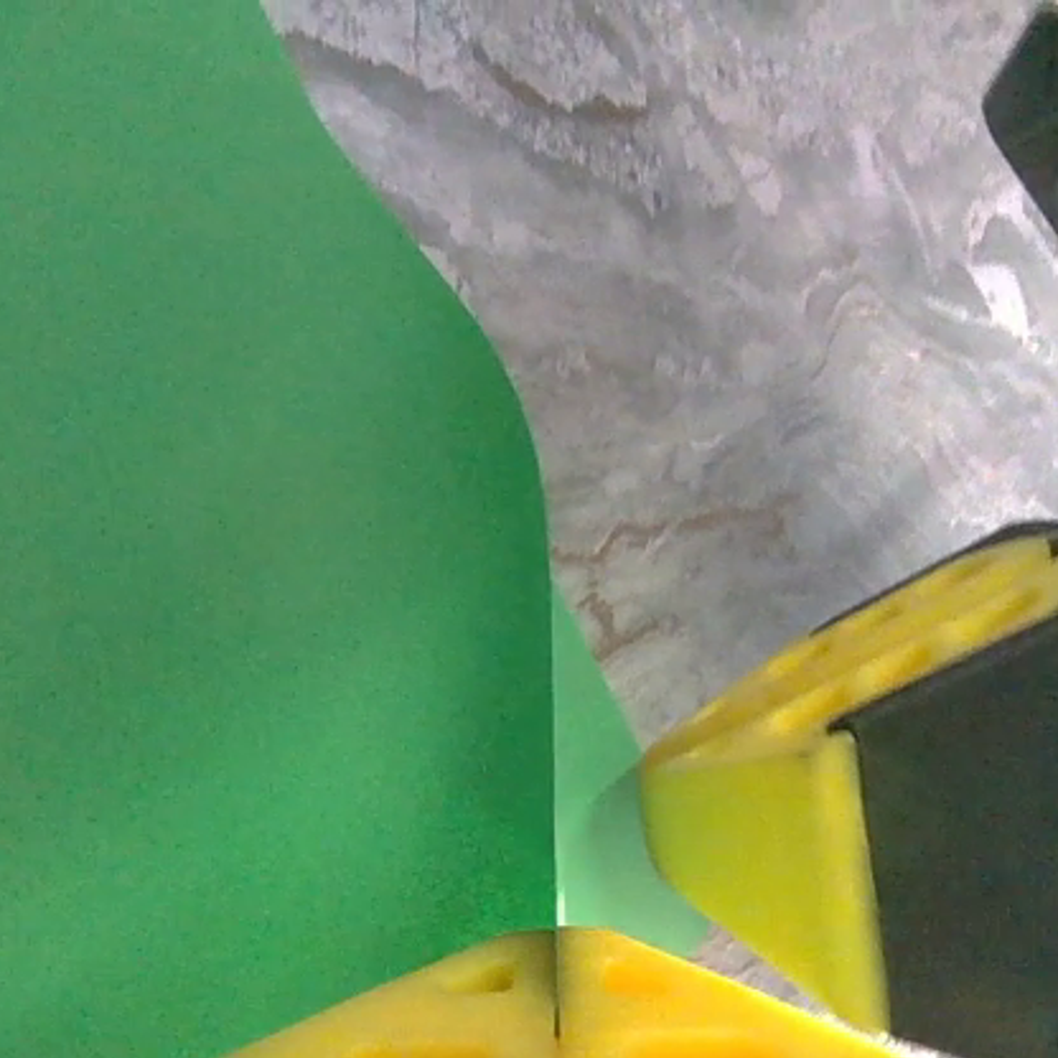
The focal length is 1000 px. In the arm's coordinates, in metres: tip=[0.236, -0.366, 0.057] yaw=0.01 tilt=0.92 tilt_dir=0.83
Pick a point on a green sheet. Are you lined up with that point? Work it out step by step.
Green sheet: pixel (130, 624)
Spot straight below the gripper: (330, 937)
Offset right in the picture: about -0.027 m
Offset up in the picture: about 0.036 m
Picture right, in the arm's axes = (cos(yaw), sin(yaw)) = (cos(0.01), sin(0.01)) = (1.000, 0.010)
Picture up, in the arm's axes = (-sin(yaw), cos(yaw)) = (-0.010, 1.000)
Move = offset right * picture right + offset up * picture up = -0.027 * (1.000, 0.010) + 0.036 * (-0.010, 1.000) = (-0.027, 0.036) m
Target = tip + move = (0.236, -0.366) + (-0.027, 0.036) = (0.209, -0.330) m
Length of the move = sqrt((-0.027)^2 + 0.036^2) = 0.045 m
Lined up (within 0.02 m)? 0.045 >= 0.02, so no
